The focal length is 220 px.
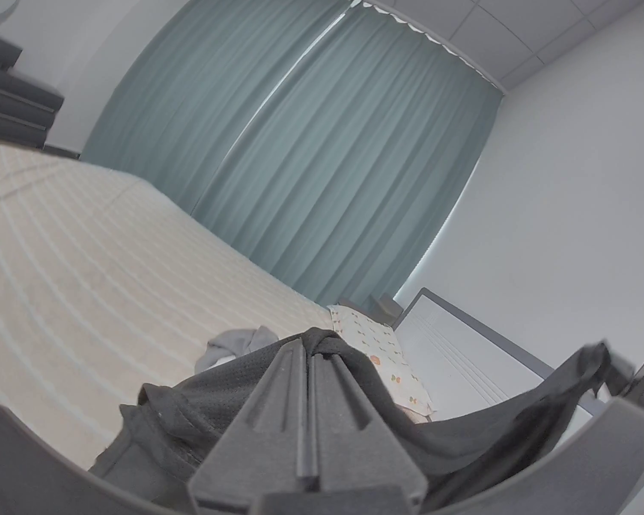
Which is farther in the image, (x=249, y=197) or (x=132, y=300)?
(x=249, y=197)

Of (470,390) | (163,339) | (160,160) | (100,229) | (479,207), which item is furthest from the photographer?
(160,160)

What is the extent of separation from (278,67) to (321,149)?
813 millimetres

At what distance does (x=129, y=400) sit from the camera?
0.845ft

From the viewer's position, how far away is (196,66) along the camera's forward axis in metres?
1.325

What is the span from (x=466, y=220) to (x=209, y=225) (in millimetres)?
1871

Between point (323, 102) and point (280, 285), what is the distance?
1.376 meters

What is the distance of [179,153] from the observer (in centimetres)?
146.2

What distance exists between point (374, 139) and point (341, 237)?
2.579 feet

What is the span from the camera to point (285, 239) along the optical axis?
1614mm

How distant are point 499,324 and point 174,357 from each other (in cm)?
108.6

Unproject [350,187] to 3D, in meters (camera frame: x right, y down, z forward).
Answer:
(0.209, -0.507, 1.568)

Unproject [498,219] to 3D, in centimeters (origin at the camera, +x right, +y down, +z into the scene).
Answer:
(100.4, -18.7, 106.3)

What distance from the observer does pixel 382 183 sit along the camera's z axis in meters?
1.572

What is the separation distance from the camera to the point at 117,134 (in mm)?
1385

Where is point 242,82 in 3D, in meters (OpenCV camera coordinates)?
(-0.627, -1.399, 1.385)

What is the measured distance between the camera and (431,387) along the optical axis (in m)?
0.854

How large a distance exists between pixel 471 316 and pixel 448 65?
207.9cm

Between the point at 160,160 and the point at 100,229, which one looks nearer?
the point at 100,229

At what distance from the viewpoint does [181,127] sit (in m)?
1.424

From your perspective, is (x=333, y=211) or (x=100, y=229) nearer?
(x=100, y=229)

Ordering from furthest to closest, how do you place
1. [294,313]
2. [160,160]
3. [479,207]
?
1. [160,160]
2. [479,207]
3. [294,313]

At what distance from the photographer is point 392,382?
789 mm
